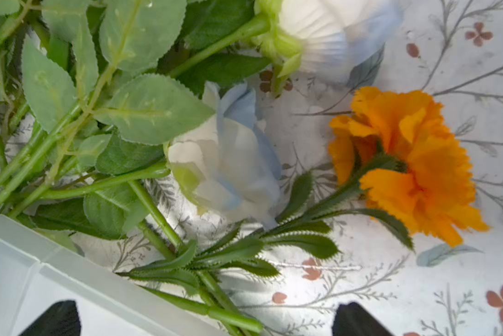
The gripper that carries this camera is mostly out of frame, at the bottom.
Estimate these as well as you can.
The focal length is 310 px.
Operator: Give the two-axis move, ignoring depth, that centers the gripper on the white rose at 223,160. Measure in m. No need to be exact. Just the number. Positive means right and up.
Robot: (0.01, 0.02)
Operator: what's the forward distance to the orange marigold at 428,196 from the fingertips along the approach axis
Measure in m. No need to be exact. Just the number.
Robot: 0.05
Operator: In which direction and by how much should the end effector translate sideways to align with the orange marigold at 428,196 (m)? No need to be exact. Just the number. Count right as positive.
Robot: 0.09
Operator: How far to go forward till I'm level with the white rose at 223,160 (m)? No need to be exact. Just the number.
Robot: 0.06
